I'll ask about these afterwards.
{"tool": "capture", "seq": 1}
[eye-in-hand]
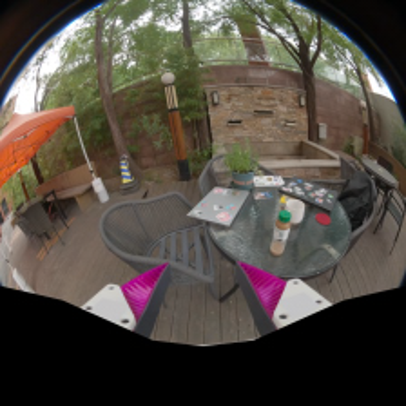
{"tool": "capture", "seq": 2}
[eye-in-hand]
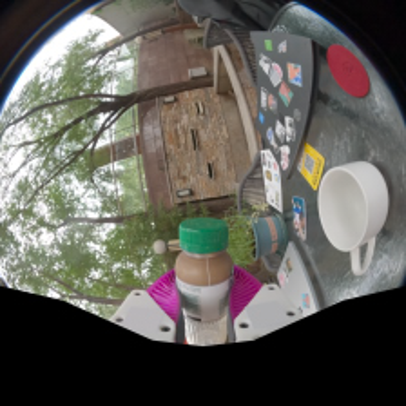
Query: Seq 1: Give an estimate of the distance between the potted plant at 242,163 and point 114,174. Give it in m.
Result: About 3.710 metres.
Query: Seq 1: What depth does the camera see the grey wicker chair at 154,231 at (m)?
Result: About 1.096 metres.
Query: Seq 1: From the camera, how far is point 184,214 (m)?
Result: The depth is 1.128 metres.
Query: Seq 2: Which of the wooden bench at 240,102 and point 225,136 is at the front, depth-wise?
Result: The wooden bench at 240,102 sits closer.
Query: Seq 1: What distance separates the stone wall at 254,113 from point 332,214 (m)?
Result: About 3.322 metres, straight-line.
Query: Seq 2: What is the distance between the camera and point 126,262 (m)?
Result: The camera is 3.018 metres from point 126,262.
